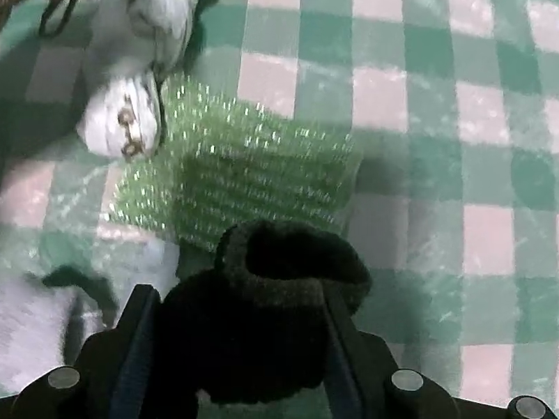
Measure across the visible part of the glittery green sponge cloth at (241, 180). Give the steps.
Physical size ≈ 9.4 cm
Edge pixels: (156, 151), (344, 215)
Size in pixels = sqrt((344 - 156)^2 + (215 - 151)^2) = 199 px
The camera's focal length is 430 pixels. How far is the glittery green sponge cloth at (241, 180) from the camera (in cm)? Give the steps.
Distance = focal length * physical size / size in pixels = 430 * 9.4 / 199 = 20.3 cm
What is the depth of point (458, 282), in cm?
18.8
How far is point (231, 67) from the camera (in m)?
0.225
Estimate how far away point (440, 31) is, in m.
0.221
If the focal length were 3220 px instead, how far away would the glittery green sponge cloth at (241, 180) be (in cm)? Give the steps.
Distance = focal length * physical size / size in pixels = 3220 * 9.4 / 199 = 152.1 cm
